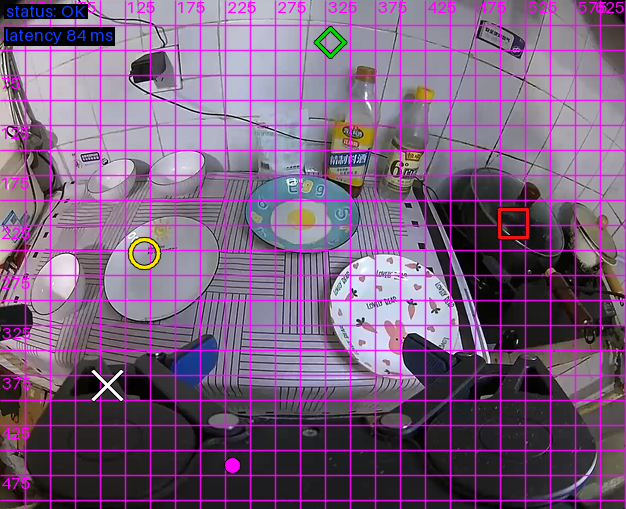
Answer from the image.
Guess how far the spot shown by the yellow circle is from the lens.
0.444 meters
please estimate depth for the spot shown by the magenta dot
0.044 meters
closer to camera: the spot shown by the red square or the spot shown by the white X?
the spot shown by the white X
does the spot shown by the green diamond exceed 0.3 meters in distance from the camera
yes
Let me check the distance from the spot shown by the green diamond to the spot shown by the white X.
0.539 meters
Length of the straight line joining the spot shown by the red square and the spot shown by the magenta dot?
0.614 meters
